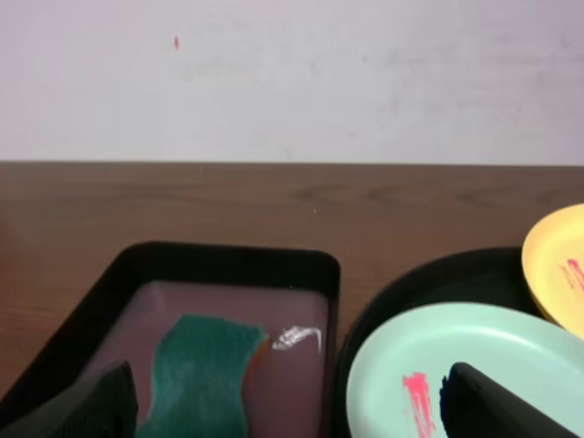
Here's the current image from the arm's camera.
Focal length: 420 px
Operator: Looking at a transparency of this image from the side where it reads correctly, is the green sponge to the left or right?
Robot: left
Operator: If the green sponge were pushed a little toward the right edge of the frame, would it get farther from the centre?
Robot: no
